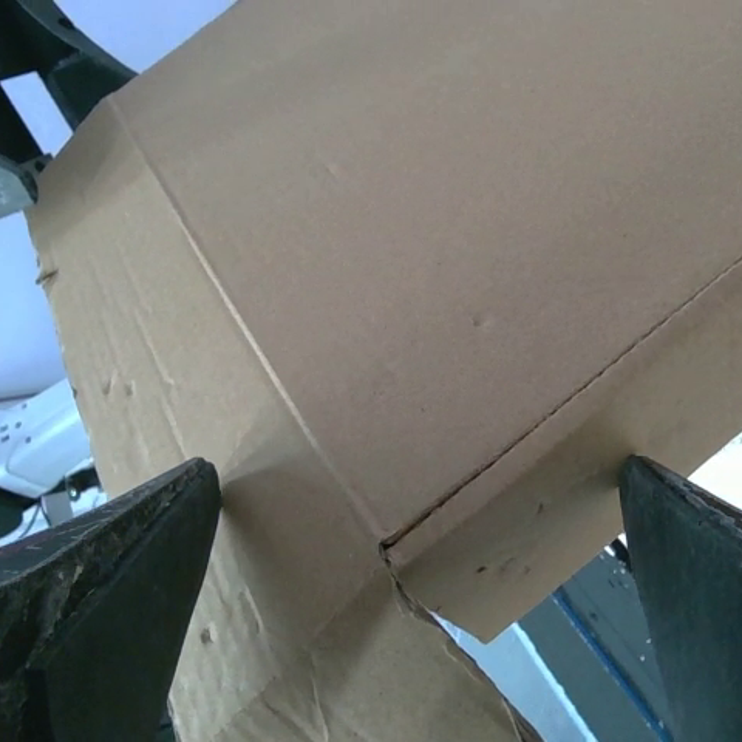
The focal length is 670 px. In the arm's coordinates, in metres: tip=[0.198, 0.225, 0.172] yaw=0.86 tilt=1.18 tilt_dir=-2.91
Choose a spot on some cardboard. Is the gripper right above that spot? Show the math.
Cardboard: pixel (466, 243)
Where the gripper would land: (418, 467)
Error right in the picture ≈ -0.001 m
Error up in the picture ≈ 0.048 m
Picture right, in the arm's axes = (cos(yaw), sin(yaw)) = (cos(0.86), sin(0.86)) = (0.652, 0.758)
Picture up, in the arm's axes = (-sin(yaw), cos(yaw)) = (-0.758, 0.652)
Move = error right × picture right + error up × picture up = -0.001 × (0.652, 0.758) + 0.048 × (-0.758, 0.652) = (-0.037, 0.031) m
Goal = tip + move = (0.198, 0.225) + (-0.037, 0.031) = (0.161, 0.256) m
Distance to move = √((-0.037)² + 0.031²) = 0.048 m
Lined up (within 0.02 m)? 0.048 ≥ 0.02, so no
